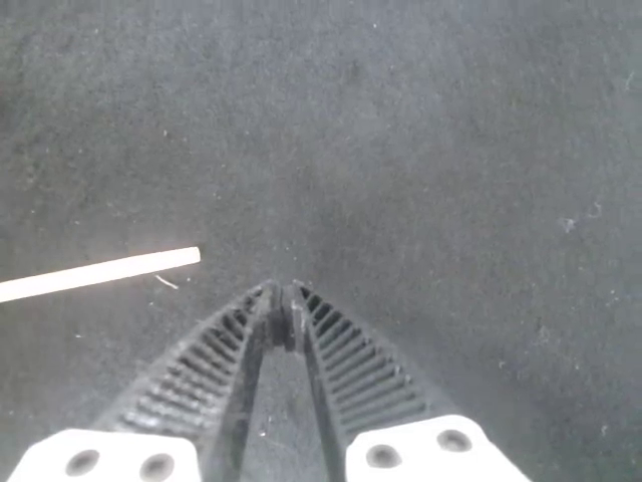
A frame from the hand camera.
Operator: Could you estimate how far the single chopstick near <101, 272> is from the camera?
Robot: 6.1 inches.
Operator: How far does the spot at pixel <365, 216> lie from the point of view of this shot?
Robot: 6.0 inches.
Operator: Roughly how far is the single chopstick near <101, 272> from the spot at pixel <163, 49> in the actual scene?
Robot: 3.1 inches.
Operator: Depth to the spot at pixel <61, 34>, please.
Robot: 6.3 inches.
Operator: How much is the distance from the spot at pixel <444, 146> to the spot at pixel <355, 50>?
Robot: 1.8 inches.
Operator: Length of the straight line joining the spot at pixel <365, 216> and the spot at pixel <356, 304>?
Robot: 1.2 inches.
Operator: how far away is the spot at pixel <444, 146> from the camera in this shot
Robot: 6.1 inches.
